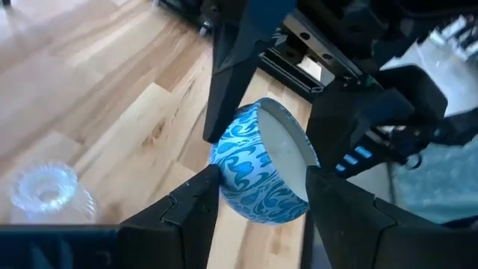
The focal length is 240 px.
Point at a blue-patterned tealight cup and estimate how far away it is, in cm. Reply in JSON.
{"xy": [263, 153], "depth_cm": 9.9}
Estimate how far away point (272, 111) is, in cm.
14.0
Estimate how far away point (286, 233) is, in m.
0.360
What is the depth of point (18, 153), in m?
0.250
